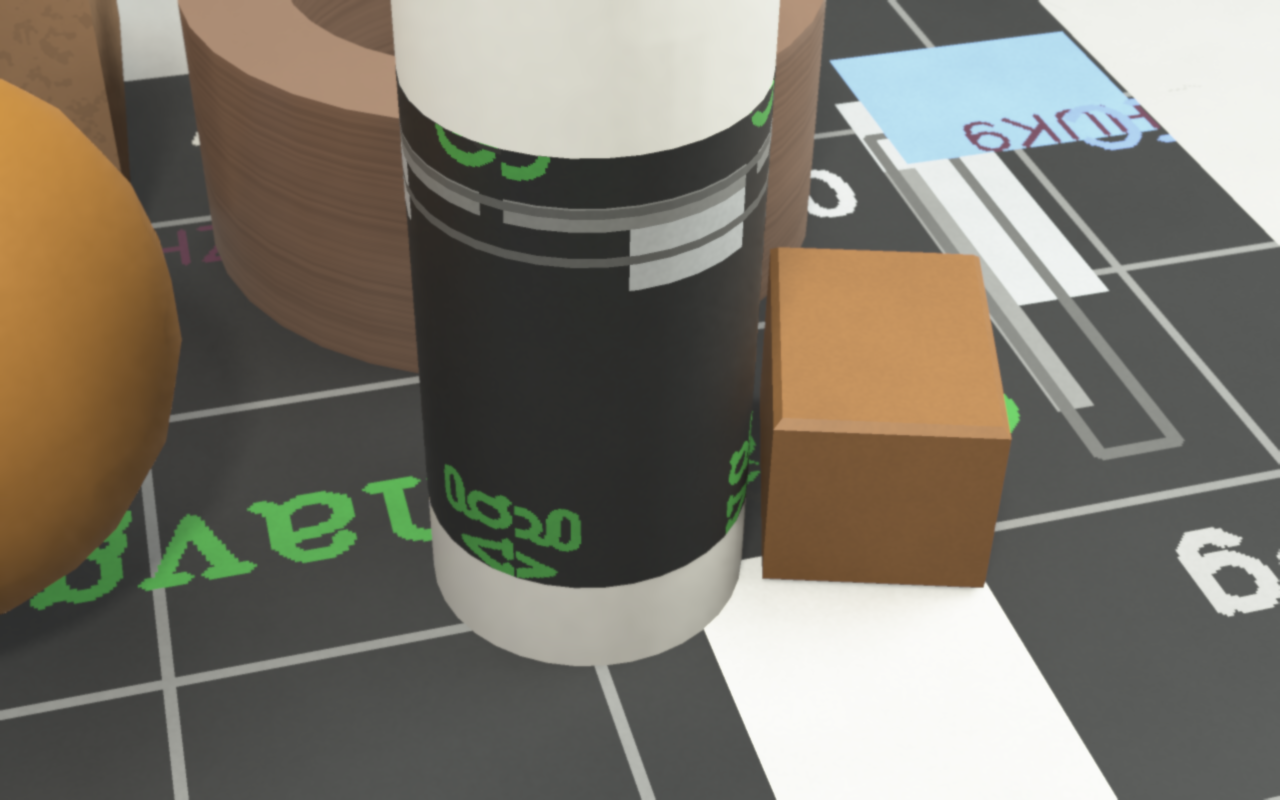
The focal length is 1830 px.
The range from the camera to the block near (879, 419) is 9.7 in.
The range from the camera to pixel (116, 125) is 12.8 in.
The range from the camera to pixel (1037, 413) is 11.7 in.
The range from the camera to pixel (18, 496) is 8.7 in.
